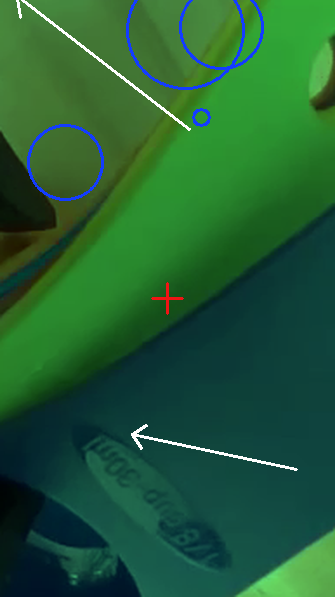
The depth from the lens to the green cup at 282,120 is 2.6 inches.
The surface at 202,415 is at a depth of 3.1 inches.
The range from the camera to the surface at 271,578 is 11.7 inches.
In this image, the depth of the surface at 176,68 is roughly 4.8 inches.
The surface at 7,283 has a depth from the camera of 3.3 inches.
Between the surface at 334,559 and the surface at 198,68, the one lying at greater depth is the surface at 334,559.
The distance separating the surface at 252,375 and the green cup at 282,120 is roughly 1.3 inches.
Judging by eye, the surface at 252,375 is 3.0 inches from the camera.
